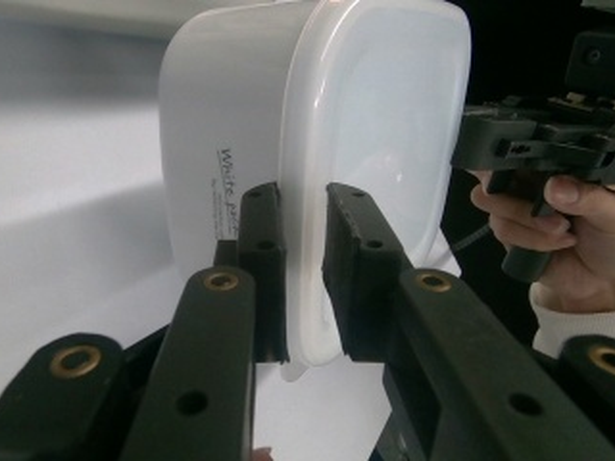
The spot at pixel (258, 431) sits 220 mm from the camera.
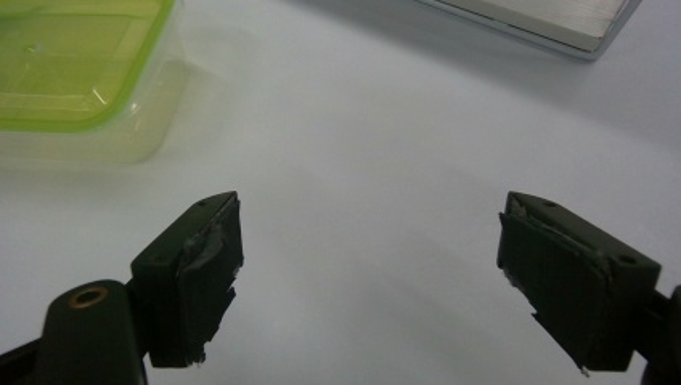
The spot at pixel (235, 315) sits 164 mm from the camera.
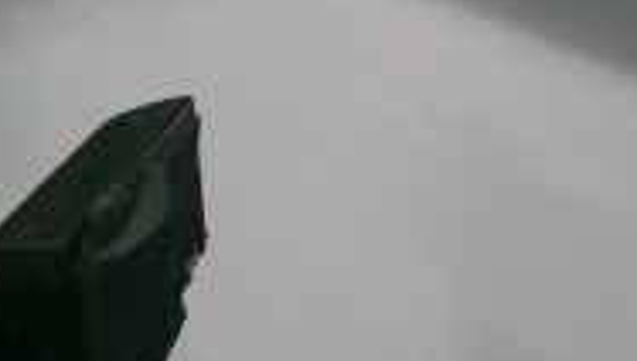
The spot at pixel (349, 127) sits 251 mm from the camera.
